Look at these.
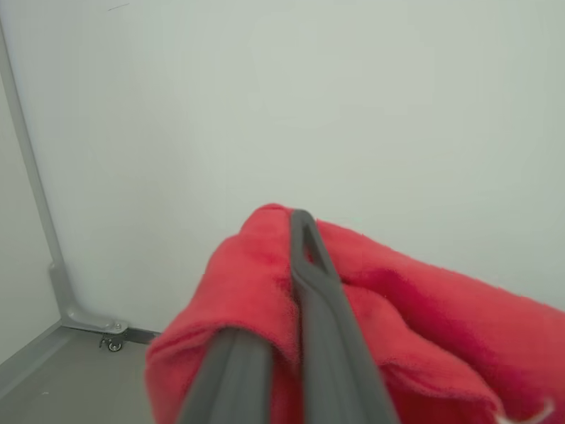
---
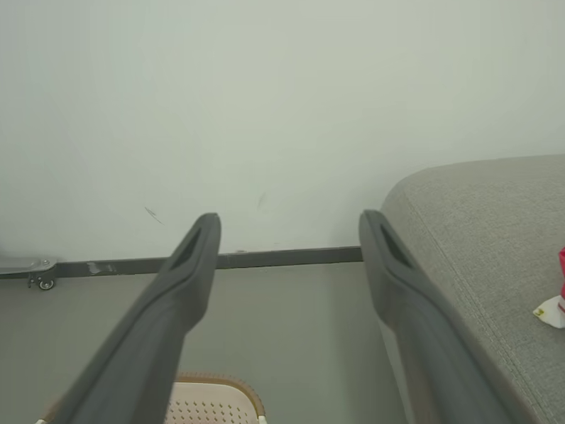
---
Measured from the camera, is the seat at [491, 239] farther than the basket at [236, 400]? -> No
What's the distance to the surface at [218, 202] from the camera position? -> 850 millimetres
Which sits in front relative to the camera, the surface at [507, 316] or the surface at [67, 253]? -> The surface at [507, 316]
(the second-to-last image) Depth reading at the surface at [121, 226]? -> 916 millimetres
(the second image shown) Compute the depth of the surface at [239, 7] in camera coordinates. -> 651 millimetres
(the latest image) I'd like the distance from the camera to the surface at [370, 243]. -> 100 millimetres
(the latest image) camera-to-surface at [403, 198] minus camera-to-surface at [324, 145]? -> -243 millimetres
